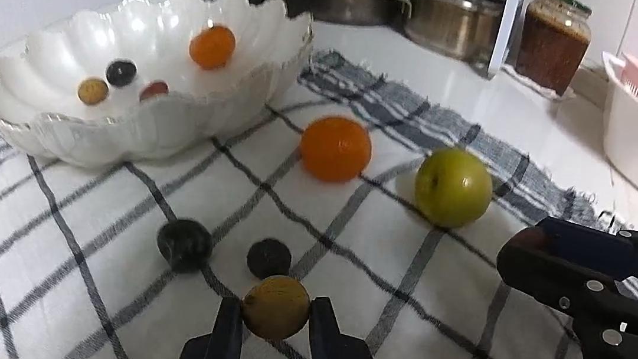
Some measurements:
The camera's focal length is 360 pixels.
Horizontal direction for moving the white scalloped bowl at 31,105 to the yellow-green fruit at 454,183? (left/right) Right.
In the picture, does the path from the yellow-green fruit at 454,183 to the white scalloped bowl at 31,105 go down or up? Up.
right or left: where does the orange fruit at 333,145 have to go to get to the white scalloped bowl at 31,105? Left.
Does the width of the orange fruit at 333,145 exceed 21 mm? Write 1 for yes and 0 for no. 1
